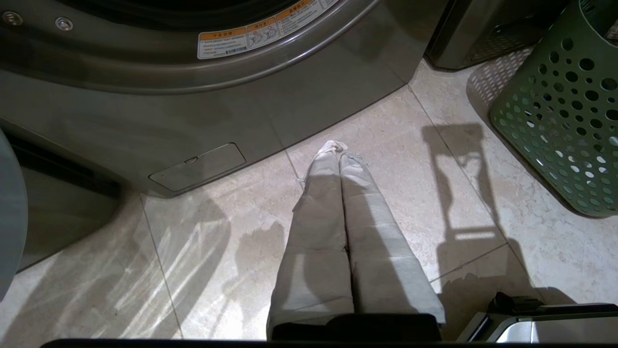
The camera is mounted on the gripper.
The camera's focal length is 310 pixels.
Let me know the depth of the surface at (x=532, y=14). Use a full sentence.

The surface at (x=532, y=14) sits 25.1 in from the camera.

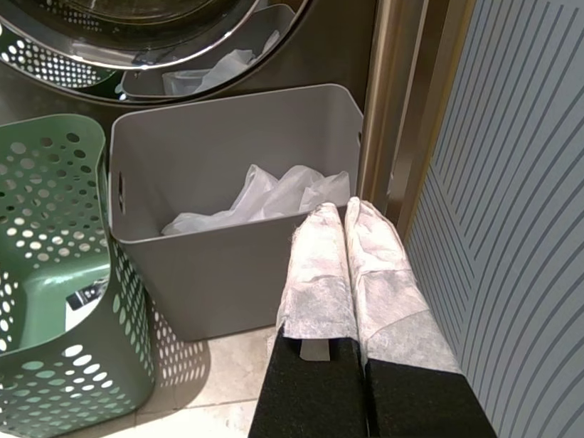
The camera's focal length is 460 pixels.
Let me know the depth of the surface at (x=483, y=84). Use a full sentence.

The surface at (x=483, y=84) sits 11.8 in from the camera.

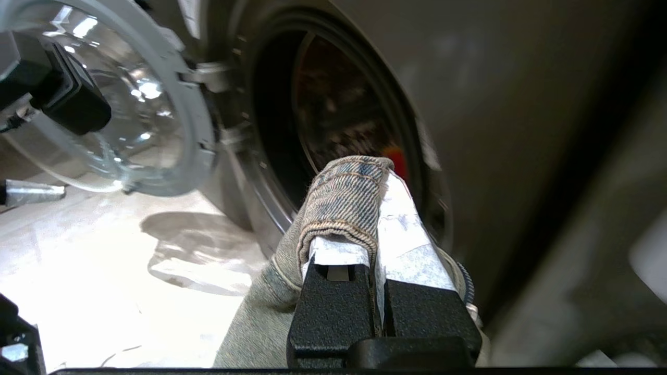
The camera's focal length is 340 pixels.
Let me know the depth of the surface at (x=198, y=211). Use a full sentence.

The surface at (x=198, y=211) sits 51.2 in from the camera.

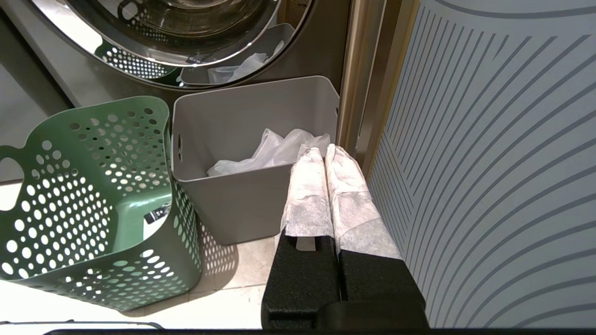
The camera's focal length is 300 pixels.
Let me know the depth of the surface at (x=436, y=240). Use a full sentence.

The surface at (x=436, y=240) sits 11.5 in from the camera.

